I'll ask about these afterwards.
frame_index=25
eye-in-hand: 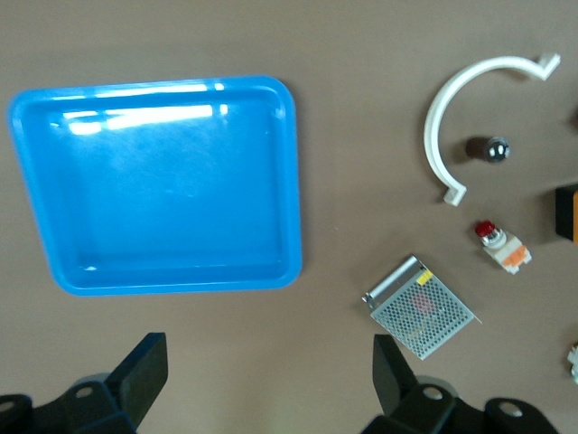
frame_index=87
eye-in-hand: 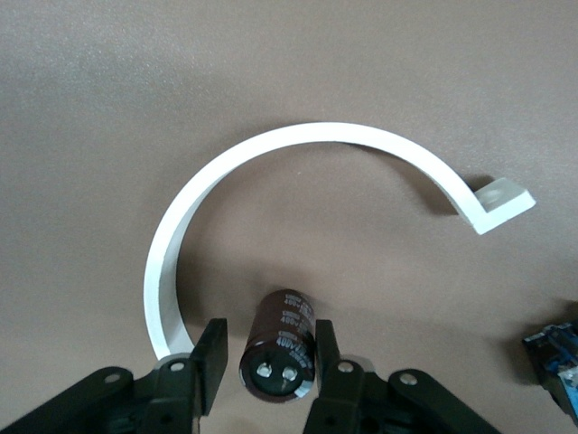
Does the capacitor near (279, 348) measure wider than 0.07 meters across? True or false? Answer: False
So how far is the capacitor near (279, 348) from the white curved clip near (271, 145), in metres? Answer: 0.078
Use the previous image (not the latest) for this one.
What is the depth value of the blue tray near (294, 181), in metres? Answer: 0.427
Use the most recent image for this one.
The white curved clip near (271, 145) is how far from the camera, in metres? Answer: 0.138
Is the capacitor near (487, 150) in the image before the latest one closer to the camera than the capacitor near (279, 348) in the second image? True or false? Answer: False
